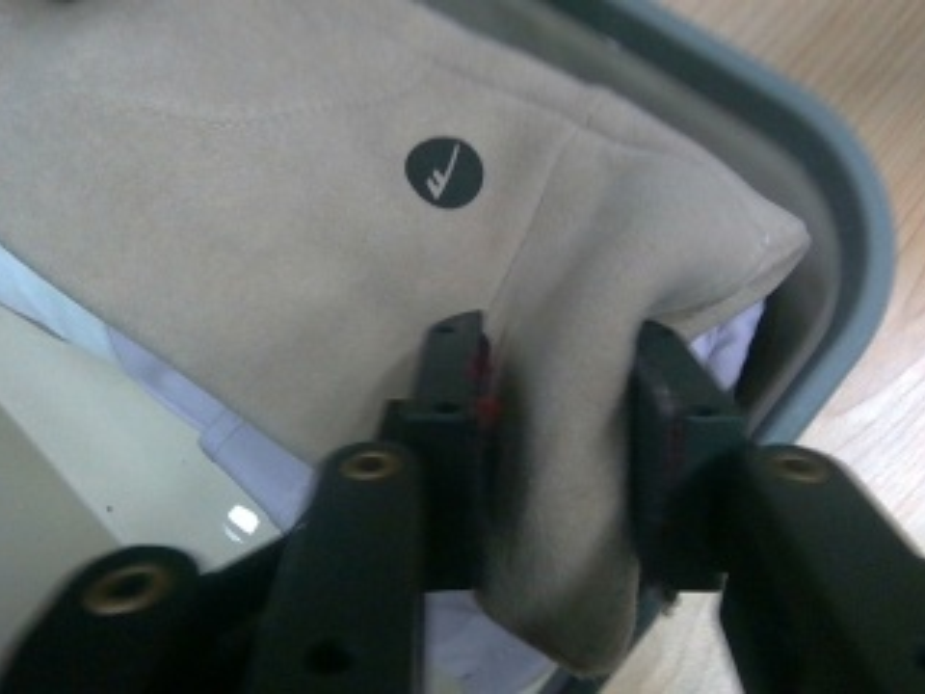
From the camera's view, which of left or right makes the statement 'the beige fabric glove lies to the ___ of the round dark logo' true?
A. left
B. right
A. left
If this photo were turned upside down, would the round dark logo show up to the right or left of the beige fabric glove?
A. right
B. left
B. left
